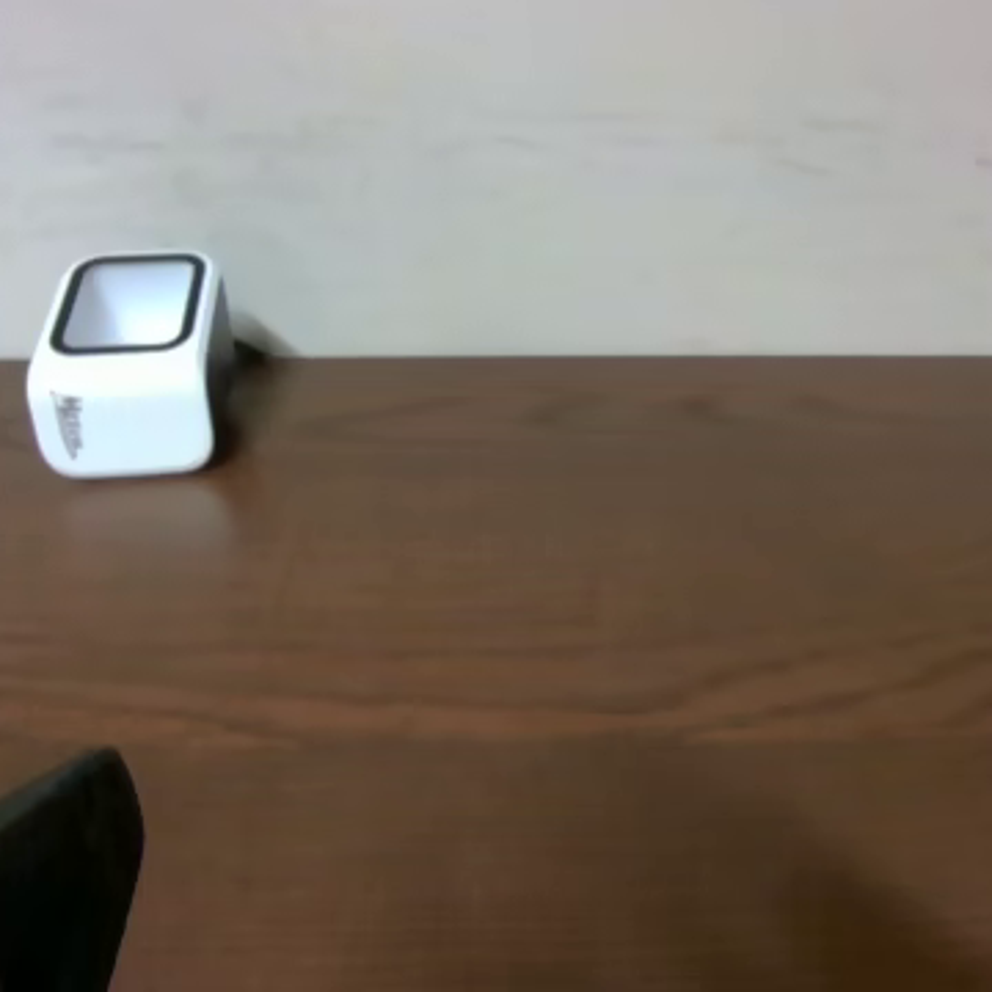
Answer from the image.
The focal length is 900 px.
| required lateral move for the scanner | left |
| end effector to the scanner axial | 36.2 cm |
